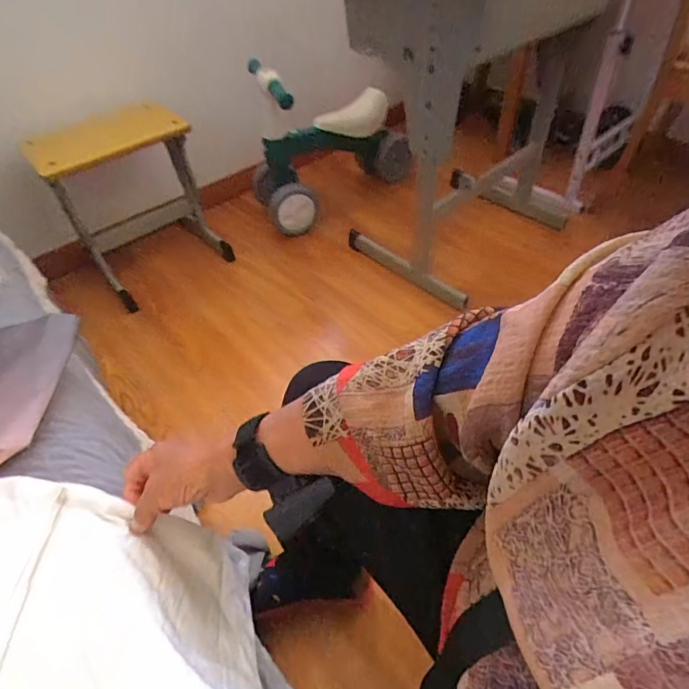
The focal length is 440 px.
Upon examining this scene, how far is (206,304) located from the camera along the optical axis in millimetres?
1243

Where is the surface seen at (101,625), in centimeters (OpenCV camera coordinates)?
(-18.8, 21.7, 34.3)

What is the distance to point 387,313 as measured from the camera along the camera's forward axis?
1.142 m

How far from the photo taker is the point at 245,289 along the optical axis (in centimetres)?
125.0

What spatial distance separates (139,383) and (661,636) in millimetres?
1079

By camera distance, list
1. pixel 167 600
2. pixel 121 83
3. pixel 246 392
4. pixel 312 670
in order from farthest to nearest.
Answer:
pixel 121 83 > pixel 246 392 > pixel 312 670 > pixel 167 600

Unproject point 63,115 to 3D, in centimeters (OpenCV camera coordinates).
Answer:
(-90.0, -73.4, 142.5)

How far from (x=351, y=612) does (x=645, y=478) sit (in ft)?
1.970

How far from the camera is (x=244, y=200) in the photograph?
1.449 metres

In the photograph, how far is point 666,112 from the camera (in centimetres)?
130.6

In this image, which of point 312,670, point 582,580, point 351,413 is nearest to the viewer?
point 582,580

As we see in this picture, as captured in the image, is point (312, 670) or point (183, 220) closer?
point (312, 670)

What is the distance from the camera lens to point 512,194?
150.1 cm

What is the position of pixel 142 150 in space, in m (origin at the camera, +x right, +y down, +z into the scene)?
(-0.538, -0.516, 1.182)

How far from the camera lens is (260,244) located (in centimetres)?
141.4

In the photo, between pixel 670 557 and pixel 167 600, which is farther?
pixel 167 600

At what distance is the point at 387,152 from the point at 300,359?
36.01 inches

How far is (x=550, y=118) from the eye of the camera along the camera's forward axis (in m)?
1.324

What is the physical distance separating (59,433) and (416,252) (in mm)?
994

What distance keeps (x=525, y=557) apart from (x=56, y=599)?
1.176 ft

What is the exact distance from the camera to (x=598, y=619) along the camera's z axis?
0.174 m

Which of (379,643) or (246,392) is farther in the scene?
(246,392)

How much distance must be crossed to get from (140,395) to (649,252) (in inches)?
40.90
